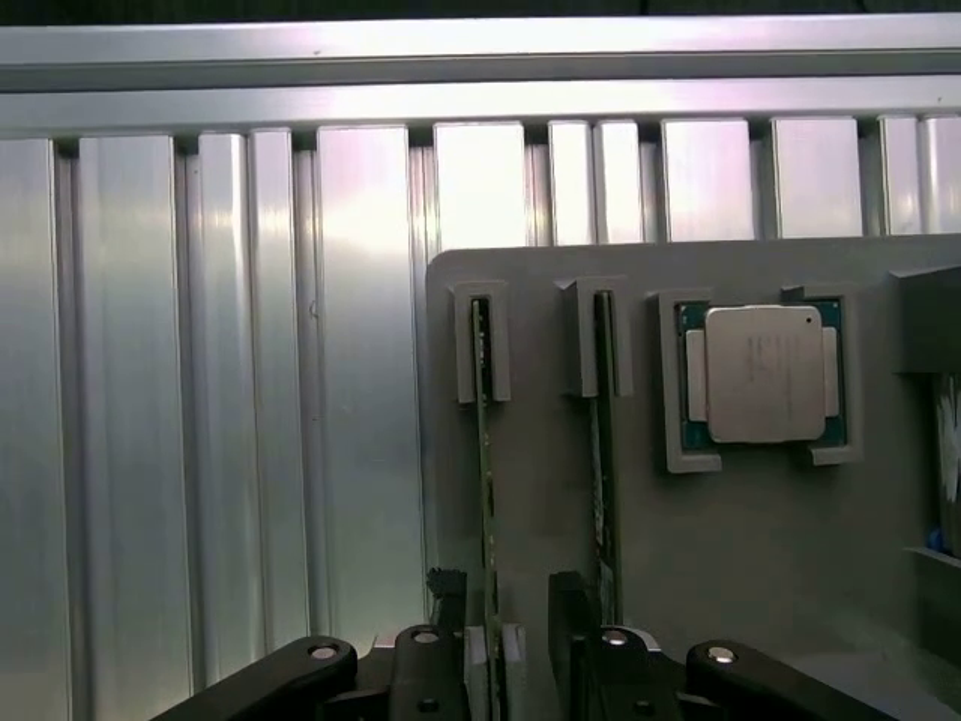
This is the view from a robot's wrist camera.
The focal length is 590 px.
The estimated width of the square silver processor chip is 3.7 cm.
